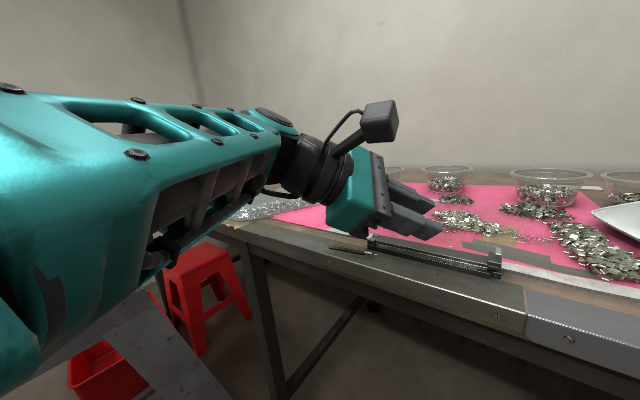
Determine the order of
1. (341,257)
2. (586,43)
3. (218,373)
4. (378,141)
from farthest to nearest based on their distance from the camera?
(218,373) → (586,43) → (341,257) → (378,141)

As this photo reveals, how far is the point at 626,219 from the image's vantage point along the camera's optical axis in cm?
34.7

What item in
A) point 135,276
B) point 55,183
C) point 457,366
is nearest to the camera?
point 55,183

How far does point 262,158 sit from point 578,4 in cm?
98.1

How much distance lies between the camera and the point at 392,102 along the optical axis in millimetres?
169

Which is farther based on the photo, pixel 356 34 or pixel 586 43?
pixel 356 34

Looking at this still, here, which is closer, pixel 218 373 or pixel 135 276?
pixel 135 276

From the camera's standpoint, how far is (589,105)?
0.639m

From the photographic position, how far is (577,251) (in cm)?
28.3

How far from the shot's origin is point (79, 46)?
1.298 metres

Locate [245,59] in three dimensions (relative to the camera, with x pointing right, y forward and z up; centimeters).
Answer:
(-46.6, 141.6, 87.8)

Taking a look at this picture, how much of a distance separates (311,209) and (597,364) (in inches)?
18.73

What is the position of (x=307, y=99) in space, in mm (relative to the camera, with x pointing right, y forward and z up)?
(-67, 1214, 538)

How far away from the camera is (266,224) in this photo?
51.2 centimetres

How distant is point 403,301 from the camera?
314 mm

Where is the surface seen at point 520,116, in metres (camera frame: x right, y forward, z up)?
(0.646, 0.730, 0.269)

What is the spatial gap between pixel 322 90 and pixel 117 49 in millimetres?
1373

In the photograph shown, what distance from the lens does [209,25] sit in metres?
1.537

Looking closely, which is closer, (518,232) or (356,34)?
(518,232)

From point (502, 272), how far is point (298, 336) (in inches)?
42.03

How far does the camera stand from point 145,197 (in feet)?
0.203

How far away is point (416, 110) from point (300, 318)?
1.155 meters

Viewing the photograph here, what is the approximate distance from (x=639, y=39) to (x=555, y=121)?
0.716ft
